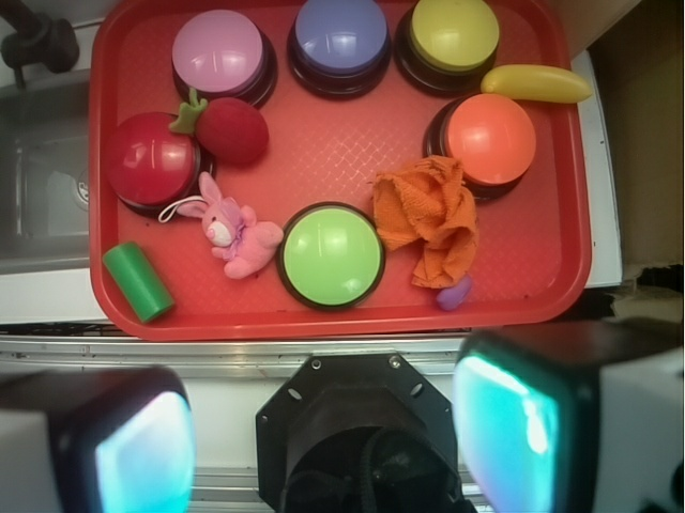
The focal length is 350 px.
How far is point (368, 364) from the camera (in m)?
0.267
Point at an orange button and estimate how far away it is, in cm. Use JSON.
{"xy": [491, 138], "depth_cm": 25.9}
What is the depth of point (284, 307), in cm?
28.7
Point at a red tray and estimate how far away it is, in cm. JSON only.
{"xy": [320, 138], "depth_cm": 29.1}
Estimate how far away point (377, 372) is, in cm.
26.5
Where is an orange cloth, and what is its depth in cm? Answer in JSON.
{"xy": [427, 217], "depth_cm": 24.7}
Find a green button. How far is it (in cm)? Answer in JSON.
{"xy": [331, 253], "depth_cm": 25.8}
